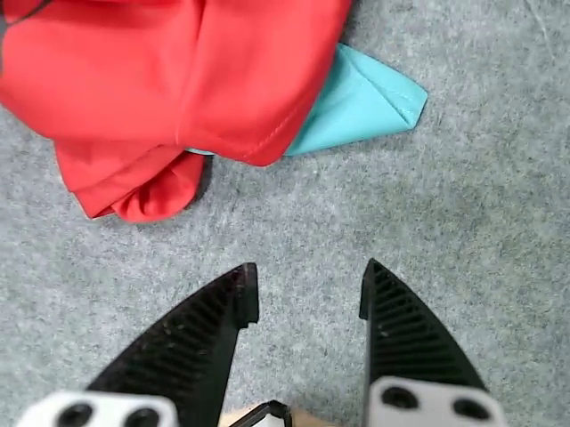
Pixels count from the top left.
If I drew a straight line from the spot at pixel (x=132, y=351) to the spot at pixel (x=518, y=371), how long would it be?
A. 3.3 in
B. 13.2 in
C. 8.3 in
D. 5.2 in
C.
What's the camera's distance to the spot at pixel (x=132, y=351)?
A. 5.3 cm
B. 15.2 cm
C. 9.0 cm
C.
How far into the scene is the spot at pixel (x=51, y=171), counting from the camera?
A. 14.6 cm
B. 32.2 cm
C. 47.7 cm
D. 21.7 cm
D.
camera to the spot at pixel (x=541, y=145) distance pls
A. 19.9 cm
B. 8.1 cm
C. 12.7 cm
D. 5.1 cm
A.
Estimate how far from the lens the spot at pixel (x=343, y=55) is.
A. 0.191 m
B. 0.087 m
A.
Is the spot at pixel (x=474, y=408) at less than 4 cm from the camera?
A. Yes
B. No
B.
